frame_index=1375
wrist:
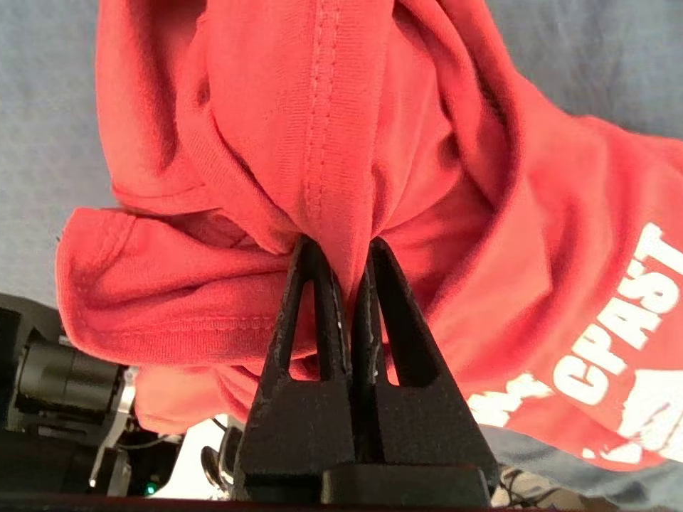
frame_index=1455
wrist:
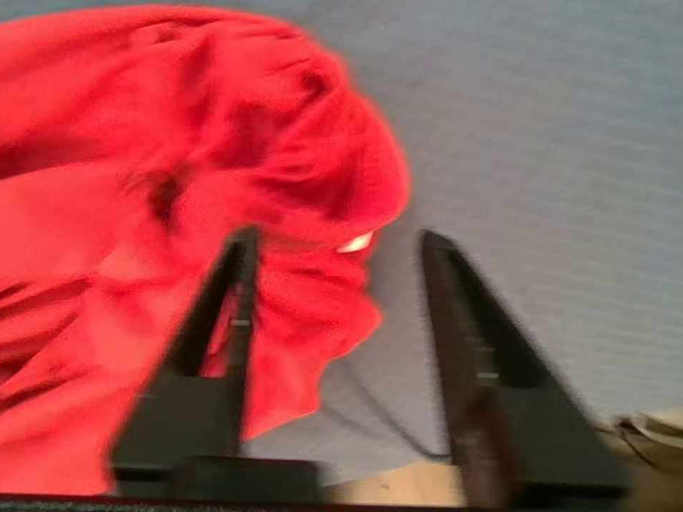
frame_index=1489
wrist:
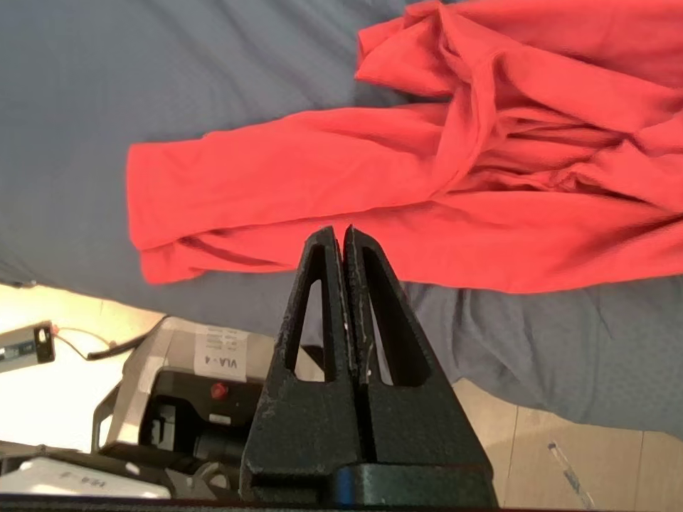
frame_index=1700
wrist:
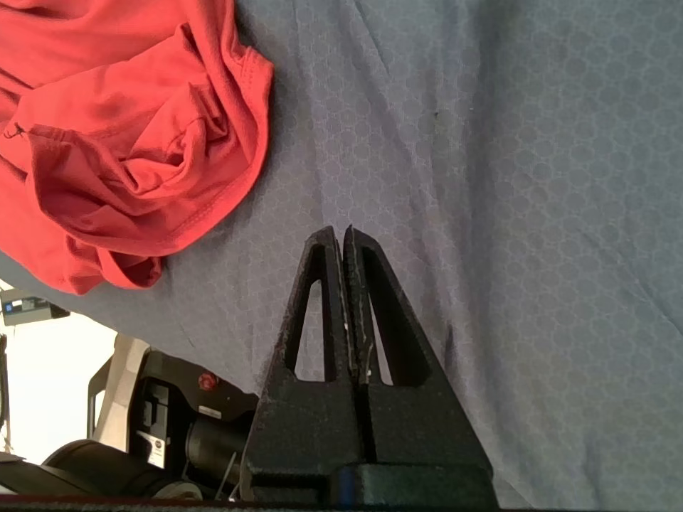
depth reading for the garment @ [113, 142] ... 24.5cm.
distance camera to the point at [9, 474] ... 43.2cm.
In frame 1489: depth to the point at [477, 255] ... 34.8cm.
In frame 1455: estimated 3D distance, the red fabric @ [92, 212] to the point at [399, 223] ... 12.9cm.
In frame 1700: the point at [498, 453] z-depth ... 20.8cm.
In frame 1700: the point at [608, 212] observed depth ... 18.3cm.
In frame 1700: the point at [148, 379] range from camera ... 71.7cm.
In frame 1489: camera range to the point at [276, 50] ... 41.2cm.
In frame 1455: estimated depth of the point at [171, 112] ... 17.3cm.
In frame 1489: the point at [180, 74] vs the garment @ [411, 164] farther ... The point at [180, 74].
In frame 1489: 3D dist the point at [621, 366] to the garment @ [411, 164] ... 21.5cm.
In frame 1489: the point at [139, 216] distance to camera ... 42.2cm.
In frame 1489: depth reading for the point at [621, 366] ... 35.2cm.
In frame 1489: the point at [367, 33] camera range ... 36.7cm.
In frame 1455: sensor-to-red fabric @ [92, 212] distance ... 17.5cm.
